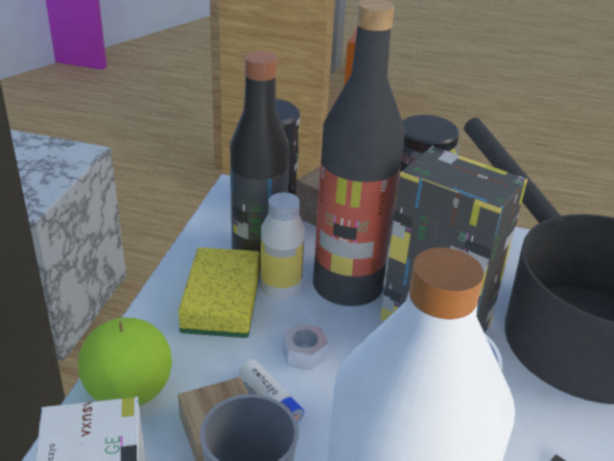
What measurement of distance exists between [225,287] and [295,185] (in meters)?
0.206

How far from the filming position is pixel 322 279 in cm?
76.8

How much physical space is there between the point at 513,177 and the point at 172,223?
1.953m

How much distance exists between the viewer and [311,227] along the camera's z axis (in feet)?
2.896

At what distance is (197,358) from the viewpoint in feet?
2.297

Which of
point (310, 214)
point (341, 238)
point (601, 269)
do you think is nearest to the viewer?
point (341, 238)

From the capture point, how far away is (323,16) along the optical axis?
2.099 meters

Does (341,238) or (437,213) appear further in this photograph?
(341,238)

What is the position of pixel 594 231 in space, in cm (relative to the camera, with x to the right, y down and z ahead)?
(29.4, 0.1, 76.7)

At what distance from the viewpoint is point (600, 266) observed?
0.786 m

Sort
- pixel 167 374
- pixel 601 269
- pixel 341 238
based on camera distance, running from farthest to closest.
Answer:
pixel 601 269 > pixel 341 238 > pixel 167 374

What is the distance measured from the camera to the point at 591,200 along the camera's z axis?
2746mm

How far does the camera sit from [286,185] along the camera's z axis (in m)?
0.773

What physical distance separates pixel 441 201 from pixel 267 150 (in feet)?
0.608

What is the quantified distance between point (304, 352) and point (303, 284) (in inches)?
4.88

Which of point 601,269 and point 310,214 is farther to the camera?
point 310,214

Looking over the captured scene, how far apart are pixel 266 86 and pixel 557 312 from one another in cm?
33.4

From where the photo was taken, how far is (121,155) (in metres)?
2.853

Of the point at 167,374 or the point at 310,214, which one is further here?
the point at 310,214

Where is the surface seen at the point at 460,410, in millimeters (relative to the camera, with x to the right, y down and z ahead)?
(68, 79, 329)

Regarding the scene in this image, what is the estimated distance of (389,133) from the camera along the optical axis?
0.666 meters

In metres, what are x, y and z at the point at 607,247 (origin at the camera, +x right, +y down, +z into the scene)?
(0.310, 0.017, 0.772)

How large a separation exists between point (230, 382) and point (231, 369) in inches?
2.05
